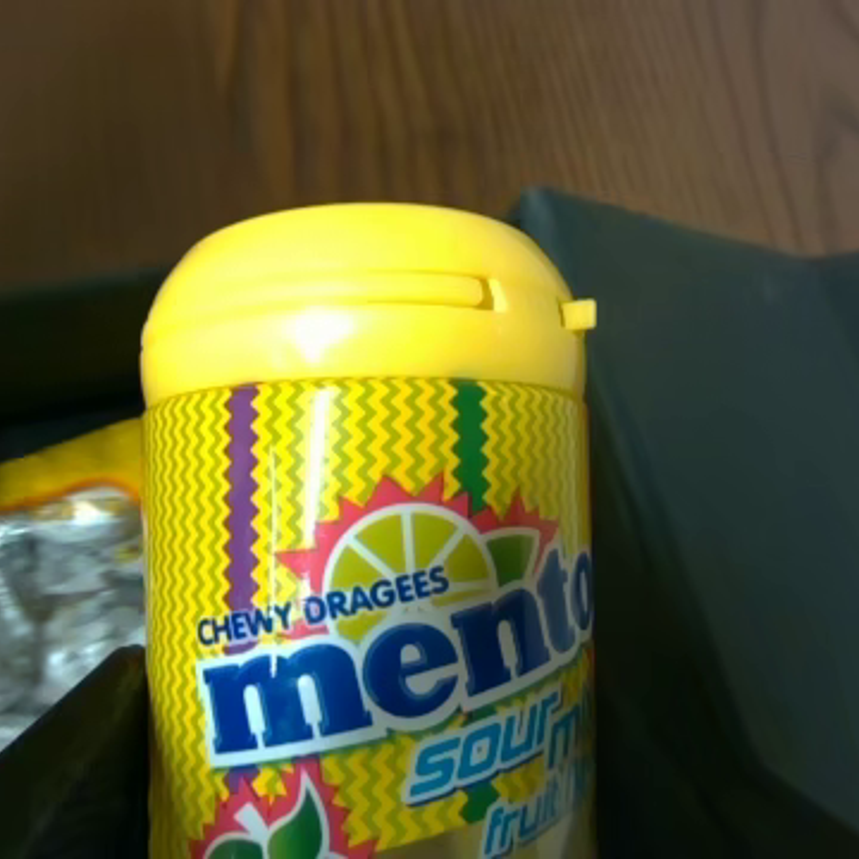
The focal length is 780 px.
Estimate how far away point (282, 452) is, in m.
0.076
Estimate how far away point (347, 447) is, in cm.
7.5
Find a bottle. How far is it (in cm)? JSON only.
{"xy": [371, 657], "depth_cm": 7.2}
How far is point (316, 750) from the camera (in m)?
0.072
